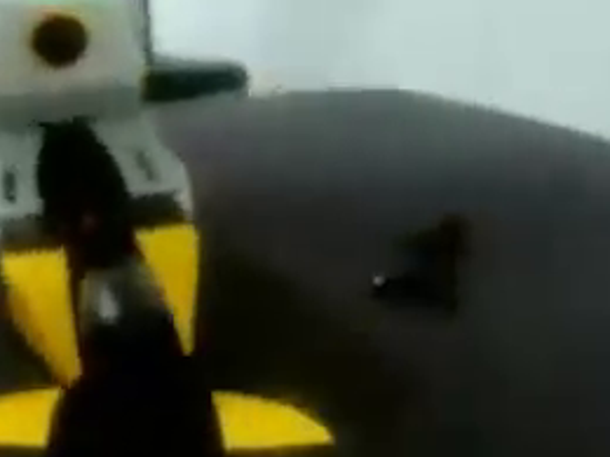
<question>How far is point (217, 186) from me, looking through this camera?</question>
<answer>The camera is 0.338 meters from point (217, 186).</answer>
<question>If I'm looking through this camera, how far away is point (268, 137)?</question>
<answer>0.488 meters from the camera.</answer>
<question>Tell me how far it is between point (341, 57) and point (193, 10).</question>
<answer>Straight line: 0.970 meters.</answer>
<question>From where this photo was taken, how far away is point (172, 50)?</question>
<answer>Looks like 2.053 meters.</answer>
